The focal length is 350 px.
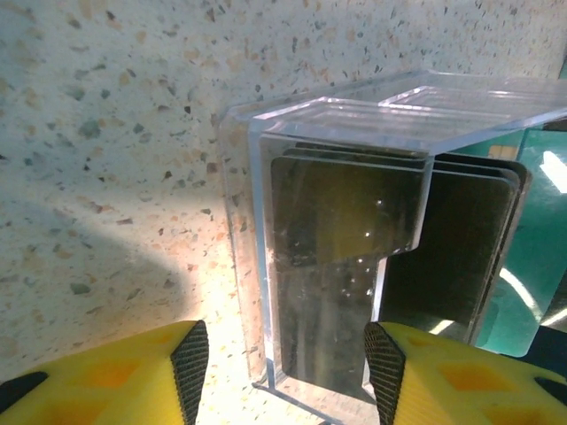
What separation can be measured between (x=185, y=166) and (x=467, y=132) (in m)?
0.064

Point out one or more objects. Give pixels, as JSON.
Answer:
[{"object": "clear slotted box", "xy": [337, 221]}]

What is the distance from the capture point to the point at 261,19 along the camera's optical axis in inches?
3.22

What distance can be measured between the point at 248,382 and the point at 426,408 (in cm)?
8.9

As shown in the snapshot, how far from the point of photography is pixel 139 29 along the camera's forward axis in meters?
0.066

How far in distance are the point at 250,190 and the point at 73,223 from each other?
0.045m

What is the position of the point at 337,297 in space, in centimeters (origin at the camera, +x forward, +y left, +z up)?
(9.5, -1.5, -2.4)

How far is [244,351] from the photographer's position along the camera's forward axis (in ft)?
0.404

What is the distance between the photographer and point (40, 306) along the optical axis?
2.82 inches

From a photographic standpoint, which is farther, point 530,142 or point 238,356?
point 238,356

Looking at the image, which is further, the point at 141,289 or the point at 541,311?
the point at 541,311

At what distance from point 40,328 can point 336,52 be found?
0.337 ft

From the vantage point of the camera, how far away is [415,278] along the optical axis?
8.5cm

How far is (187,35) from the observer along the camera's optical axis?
72 millimetres

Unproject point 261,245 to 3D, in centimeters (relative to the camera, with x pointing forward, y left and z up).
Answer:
(10.1, 0.6, -1.0)

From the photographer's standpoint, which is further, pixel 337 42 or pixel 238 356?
pixel 238 356

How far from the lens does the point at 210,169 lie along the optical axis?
0.087m

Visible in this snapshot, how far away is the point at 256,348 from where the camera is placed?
12.7 cm
